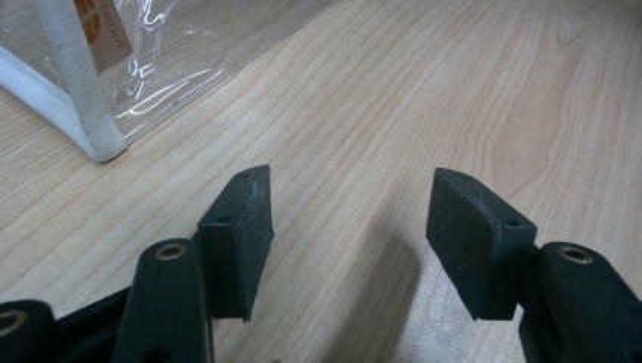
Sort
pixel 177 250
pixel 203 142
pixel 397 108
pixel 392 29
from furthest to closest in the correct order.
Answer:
1. pixel 392 29
2. pixel 397 108
3. pixel 203 142
4. pixel 177 250

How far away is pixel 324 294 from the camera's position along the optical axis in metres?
0.101

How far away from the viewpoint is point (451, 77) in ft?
0.528

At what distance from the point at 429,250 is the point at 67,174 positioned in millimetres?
124

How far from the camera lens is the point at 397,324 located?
99mm

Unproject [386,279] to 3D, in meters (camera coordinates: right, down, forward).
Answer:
(0.021, 0.031, 0.106)

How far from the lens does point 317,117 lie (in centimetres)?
13.6

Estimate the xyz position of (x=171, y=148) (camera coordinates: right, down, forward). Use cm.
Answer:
(-5.4, -1.2, 11.9)

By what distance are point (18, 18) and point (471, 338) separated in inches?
8.46

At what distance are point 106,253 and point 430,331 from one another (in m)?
0.100

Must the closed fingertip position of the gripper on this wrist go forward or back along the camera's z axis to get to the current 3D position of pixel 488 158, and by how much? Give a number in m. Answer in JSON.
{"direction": "forward", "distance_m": 0.024}

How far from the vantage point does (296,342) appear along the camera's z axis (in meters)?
0.093

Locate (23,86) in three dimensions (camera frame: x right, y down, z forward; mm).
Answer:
(-106, -34, 116)

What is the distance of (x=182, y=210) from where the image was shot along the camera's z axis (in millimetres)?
107

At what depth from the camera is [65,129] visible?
11.1 centimetres

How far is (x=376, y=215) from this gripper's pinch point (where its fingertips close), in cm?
1.1

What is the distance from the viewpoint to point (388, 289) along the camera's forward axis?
0.104m

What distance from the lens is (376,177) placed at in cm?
12.5

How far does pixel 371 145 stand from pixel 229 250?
83 millimetres

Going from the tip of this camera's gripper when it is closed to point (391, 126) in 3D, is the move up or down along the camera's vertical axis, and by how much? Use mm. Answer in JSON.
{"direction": "up", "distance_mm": 31}

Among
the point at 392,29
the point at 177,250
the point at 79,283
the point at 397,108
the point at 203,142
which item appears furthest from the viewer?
the point at 392,29

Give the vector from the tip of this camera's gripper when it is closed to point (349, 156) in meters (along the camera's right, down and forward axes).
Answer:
(0.001, -0.017, 0.015)

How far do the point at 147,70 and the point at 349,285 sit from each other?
0.118m

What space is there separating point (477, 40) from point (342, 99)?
9.6cm

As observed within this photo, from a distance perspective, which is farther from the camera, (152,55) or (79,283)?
(152,55)

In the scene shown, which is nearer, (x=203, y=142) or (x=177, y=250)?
(x=177, y=250)
